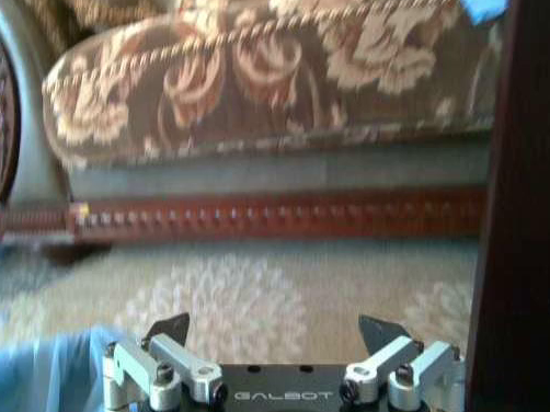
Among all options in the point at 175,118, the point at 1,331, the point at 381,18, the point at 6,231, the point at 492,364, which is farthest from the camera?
the point at 6,231

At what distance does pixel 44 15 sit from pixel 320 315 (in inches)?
33.19

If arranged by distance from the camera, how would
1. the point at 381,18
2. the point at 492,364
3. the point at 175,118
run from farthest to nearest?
the point at 175,118
the point at 381,18
the point at 492,364

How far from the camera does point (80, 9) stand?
83.4 cm

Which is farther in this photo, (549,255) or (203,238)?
(203,238)

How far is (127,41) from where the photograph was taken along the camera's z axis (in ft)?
2.460

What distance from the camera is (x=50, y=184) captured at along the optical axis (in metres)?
0.907

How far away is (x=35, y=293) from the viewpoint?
933mm

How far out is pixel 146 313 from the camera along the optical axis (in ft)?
2.683

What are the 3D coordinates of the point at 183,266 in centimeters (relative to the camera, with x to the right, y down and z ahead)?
(-25.0, 12.4, 95.3)

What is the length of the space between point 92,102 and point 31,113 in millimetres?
235

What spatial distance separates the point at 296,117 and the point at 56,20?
25.54 inches

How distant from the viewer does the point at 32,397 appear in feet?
1.034

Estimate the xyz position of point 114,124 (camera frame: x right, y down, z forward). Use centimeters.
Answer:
(-35.1, -13.4, 75.4)

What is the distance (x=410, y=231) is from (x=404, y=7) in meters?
0.354

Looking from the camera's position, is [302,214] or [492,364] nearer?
[492,364]

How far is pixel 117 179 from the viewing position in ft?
2.893

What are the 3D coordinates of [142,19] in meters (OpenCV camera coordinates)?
(-0.332, -0.352, 0.871)

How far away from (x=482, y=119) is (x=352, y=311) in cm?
36.3

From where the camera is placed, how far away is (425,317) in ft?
2.377

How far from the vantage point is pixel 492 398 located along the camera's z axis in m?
0.449

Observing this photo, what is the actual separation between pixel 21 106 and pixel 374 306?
0.919m

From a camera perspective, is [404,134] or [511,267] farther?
[404,134]
